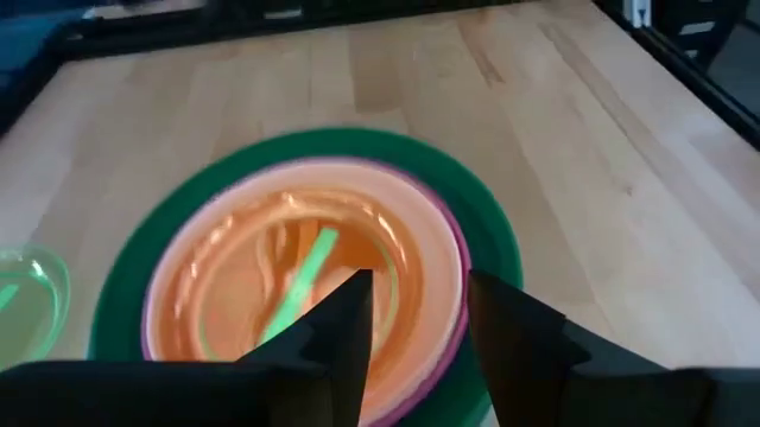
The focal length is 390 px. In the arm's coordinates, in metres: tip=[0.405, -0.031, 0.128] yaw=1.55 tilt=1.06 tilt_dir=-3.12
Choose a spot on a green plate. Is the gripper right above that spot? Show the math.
Green plate: at (455, 407)
Going straight down, the gripper lands at: (420, 383)
Offset right in the image ≈ 0.014 m
Offset up in the image ≈ -0.011 m
Image right, in the arm's axes = (cos(yaw), sin(yaw)) = (cos(1.55), sin(1.55)) = (0.021, 1.000)
Image up, in the arm's axes = (-sin(yaw), cos(yaw)) = (-1.000, 0.021)
Move = offset right × image right + offset up × image up = 0.014 × (0.021, 1.000) + (-0.011) × (-1.000, 0.021) = (0.011, 0.014) m
Goal = tip + move = (0.405, -0.031) + (0.011, 0.014) = (0.416, -0.017) m
Distance to move = √(0.011² + 0.014²) = 0.018 m
Lined up (within 0.02 m)? 0.018 < 0.02, so yes
